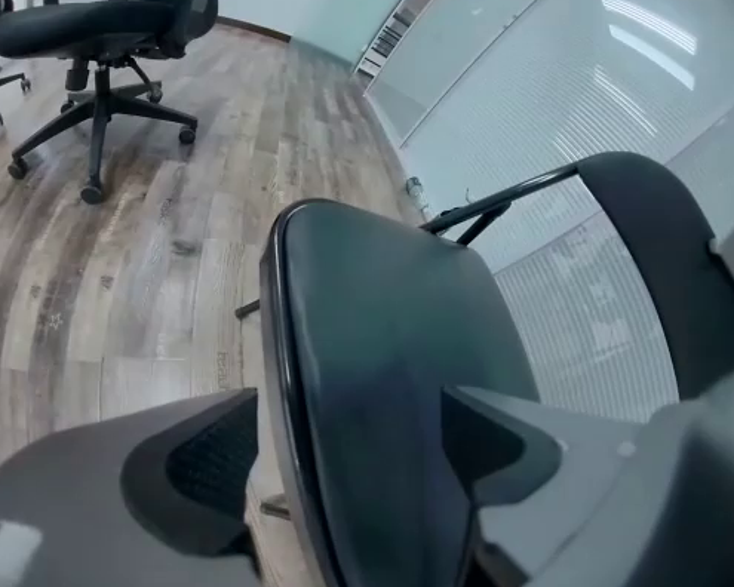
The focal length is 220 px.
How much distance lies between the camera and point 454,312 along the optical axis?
164 mm

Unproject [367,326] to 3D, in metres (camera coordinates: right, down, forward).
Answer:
(0.000, 0.019, 0.126)

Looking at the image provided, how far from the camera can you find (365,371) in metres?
0.122

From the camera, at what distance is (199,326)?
1.311 ft

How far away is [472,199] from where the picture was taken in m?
0.959

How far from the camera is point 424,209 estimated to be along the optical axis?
116.1 centimetres

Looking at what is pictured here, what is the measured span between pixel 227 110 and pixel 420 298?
1.154 metres

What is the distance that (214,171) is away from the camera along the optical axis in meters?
0.557

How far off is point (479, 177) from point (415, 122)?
0.683 meters

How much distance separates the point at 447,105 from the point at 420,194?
1.902 ft

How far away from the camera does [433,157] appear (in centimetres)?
113.8

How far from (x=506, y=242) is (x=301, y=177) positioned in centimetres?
85.8

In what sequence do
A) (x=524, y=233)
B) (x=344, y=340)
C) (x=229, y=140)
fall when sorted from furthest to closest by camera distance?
(x=524, y=233) → (x=229, y=140) → (x=344, y=340)

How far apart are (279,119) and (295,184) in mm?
483

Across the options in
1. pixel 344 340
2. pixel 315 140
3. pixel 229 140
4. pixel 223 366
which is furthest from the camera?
pixel 315 140

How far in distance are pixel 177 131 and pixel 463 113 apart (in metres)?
1.318

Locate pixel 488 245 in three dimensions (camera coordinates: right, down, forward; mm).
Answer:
(530, -206, 899)

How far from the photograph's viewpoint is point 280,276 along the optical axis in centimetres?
13.7

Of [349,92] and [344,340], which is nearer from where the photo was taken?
[344,340]

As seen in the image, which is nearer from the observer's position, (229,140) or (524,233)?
(229,140)

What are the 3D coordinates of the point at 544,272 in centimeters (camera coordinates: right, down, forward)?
(65.7, -7.4, 70.6)

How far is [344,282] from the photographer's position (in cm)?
13.0

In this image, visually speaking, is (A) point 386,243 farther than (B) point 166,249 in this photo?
No
